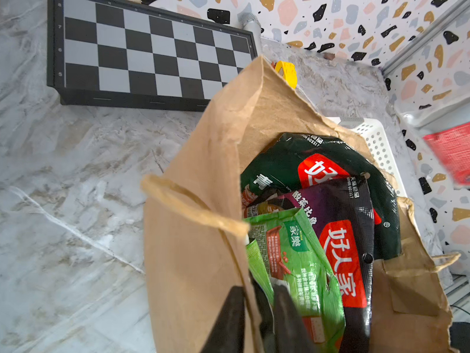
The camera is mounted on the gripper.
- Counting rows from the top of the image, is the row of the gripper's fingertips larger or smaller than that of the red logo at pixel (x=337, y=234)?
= larger
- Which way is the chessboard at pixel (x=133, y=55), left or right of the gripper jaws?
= left
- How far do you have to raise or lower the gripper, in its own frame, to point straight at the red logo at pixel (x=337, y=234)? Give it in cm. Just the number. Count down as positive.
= 4.7
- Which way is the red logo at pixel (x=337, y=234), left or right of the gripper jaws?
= right
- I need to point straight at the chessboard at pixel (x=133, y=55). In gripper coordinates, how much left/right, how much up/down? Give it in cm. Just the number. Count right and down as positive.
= -21.4, -11.7
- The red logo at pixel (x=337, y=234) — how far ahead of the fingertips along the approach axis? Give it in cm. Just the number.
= 9.5
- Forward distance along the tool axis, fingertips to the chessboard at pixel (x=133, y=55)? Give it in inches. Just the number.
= 12.8
